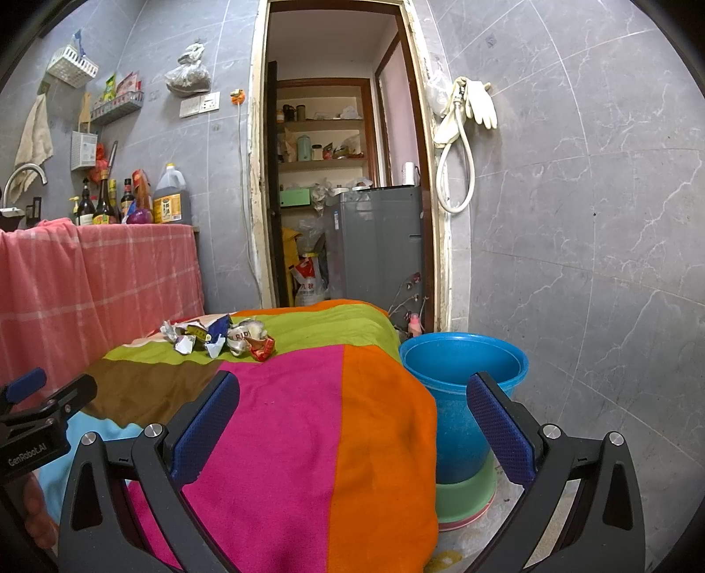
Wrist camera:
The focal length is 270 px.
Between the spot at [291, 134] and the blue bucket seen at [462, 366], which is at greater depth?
spot at [291, 134]

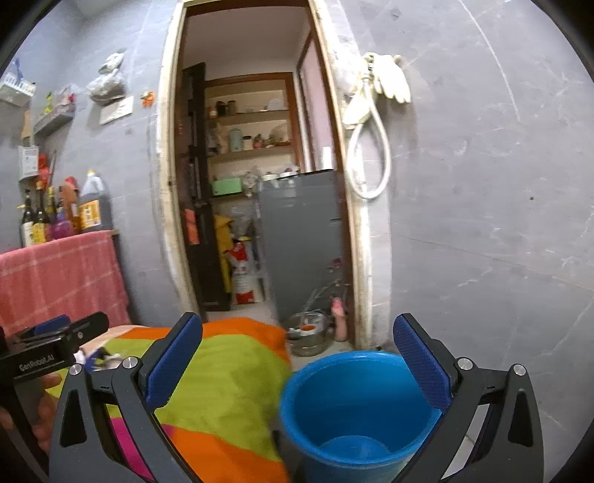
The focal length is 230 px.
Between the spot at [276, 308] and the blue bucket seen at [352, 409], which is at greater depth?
spot at [276, 308]

